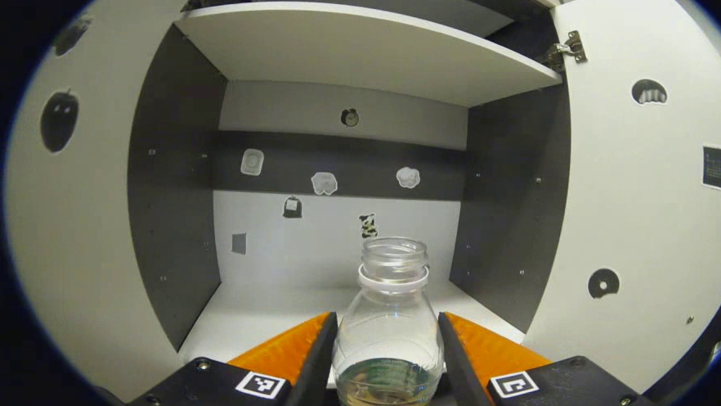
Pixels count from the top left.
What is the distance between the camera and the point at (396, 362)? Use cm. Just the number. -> 10.8
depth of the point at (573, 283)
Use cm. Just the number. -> 21.8
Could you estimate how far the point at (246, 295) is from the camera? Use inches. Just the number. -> 16.2
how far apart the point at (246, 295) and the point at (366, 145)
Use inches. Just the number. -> 14.8
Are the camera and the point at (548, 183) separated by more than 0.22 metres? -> Yes.
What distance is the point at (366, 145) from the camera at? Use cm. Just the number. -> 45.1
